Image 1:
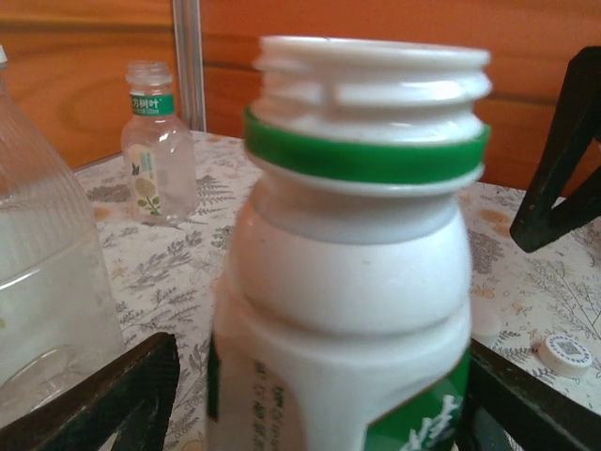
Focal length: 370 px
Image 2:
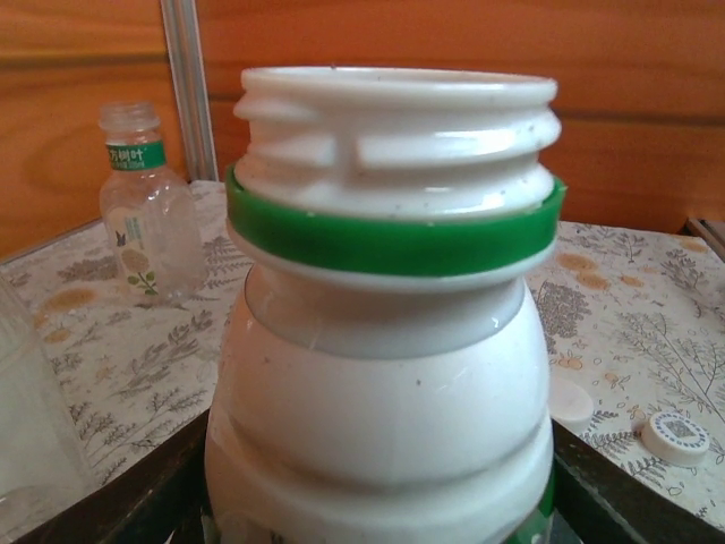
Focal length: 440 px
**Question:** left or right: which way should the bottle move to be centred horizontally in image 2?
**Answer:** right

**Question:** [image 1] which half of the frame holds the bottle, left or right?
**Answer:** left

